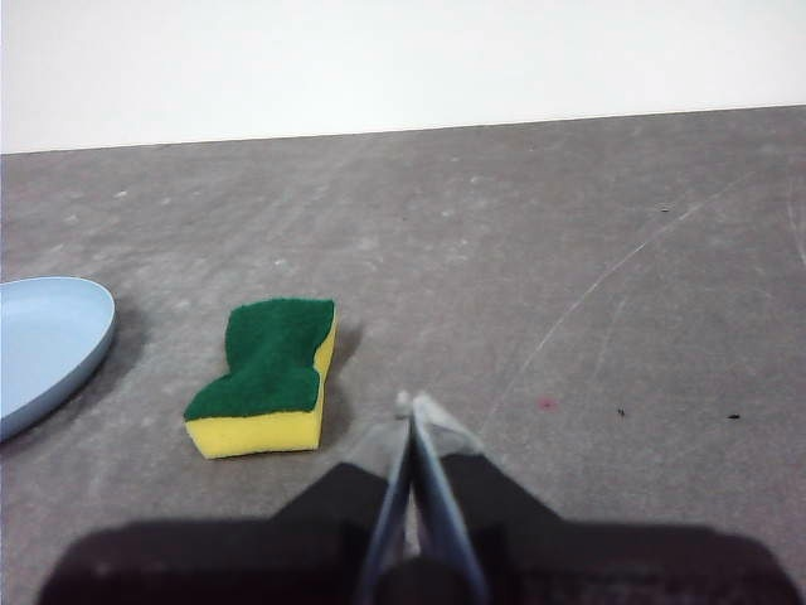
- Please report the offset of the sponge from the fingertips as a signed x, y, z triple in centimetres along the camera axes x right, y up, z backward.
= (-7.6, -2.7, -15.0)
